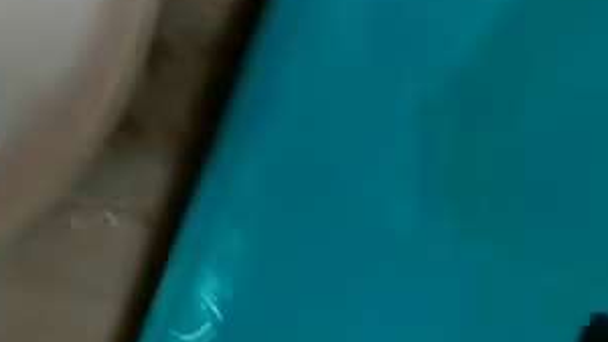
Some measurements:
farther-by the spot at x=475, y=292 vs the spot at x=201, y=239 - 5.9 cm
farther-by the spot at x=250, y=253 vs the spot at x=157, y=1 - 4.9 cm
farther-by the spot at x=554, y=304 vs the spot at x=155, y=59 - 10.0 cm
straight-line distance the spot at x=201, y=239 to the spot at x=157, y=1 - 7.9 cm
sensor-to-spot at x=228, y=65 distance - 20.3 cm
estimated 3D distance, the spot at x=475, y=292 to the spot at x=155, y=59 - 16.2 cm
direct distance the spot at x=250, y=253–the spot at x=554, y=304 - 14.3 cm
